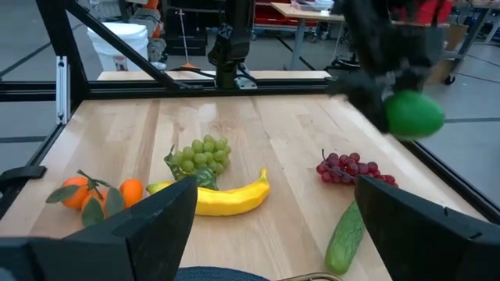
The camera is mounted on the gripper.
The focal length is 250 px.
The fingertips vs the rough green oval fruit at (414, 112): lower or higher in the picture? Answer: lower
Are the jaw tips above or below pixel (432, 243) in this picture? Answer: above
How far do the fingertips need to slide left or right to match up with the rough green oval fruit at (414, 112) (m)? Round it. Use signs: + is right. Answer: 0.20
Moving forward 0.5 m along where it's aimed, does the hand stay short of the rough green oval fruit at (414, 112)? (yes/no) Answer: no
